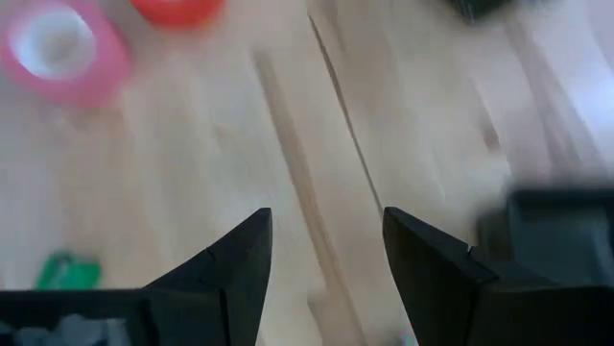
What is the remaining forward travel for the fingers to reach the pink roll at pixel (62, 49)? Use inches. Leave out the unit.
4.3

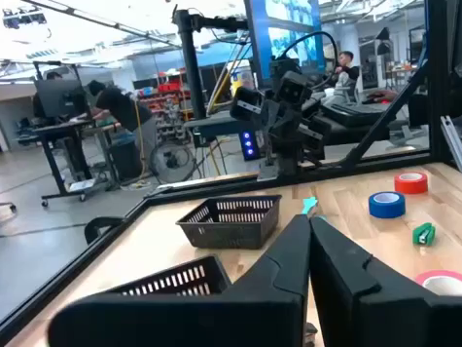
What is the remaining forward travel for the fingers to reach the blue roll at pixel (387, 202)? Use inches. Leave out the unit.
13.7

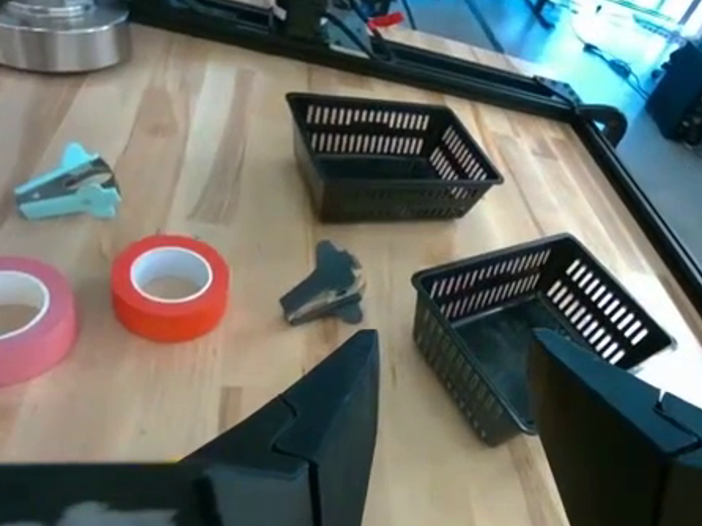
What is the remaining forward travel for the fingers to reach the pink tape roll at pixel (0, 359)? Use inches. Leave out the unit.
4.1

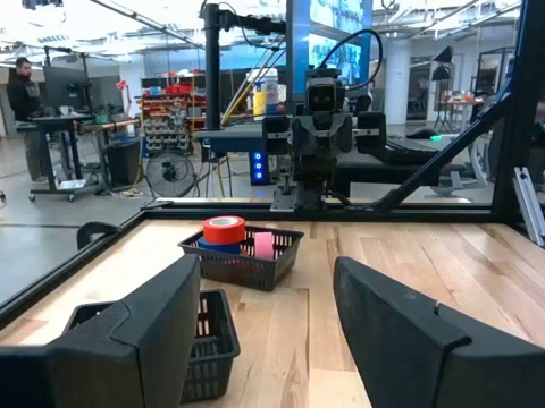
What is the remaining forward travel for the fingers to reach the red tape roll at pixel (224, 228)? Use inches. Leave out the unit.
14.7

